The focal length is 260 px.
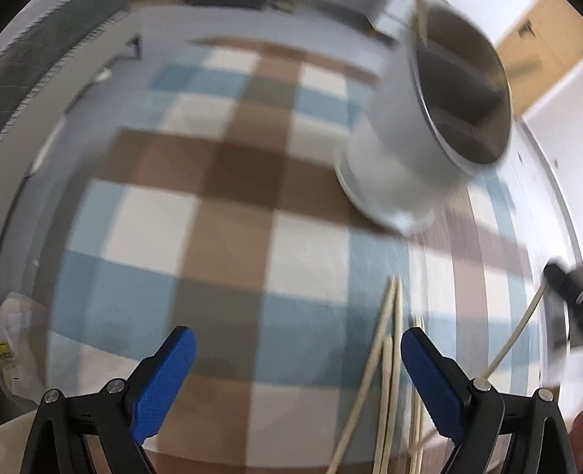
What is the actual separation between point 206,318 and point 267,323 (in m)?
0.042

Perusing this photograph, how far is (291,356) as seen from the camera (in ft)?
0.544

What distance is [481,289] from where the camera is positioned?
23.9 centimetres

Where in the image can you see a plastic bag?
(5, 353)

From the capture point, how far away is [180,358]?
91 mm

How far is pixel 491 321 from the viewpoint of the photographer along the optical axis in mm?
228

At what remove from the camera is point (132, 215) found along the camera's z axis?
0.175m

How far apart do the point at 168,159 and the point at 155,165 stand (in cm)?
1.2

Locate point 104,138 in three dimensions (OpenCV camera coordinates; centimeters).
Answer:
(-18.0, -10.0, 19.4)

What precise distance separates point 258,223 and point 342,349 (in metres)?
0.113

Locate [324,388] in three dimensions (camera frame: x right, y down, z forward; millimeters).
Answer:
(23, 106, 161)

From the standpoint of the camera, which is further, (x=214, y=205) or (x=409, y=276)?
(x=409, y=276)

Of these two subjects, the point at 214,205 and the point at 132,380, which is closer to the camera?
the point at 132,380

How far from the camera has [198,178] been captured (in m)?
0.202

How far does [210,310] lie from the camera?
0.165m

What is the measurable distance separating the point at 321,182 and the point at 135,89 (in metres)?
0.240

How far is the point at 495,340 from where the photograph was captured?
0.720 ft

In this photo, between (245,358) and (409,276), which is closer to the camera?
(245,358)
